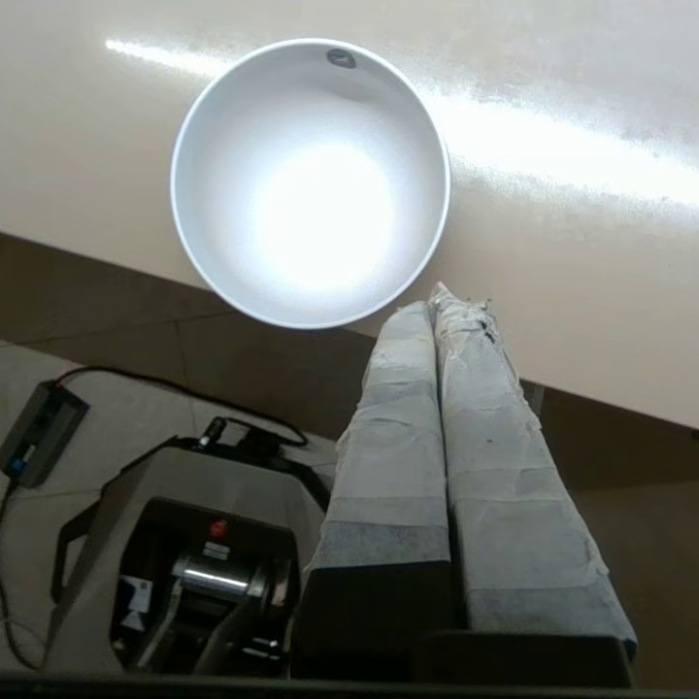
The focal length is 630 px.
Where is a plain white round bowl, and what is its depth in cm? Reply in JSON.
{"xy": [308, 183], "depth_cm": 29.1}
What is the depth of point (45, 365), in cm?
135.0
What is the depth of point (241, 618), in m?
1.074
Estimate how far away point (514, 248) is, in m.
0.301
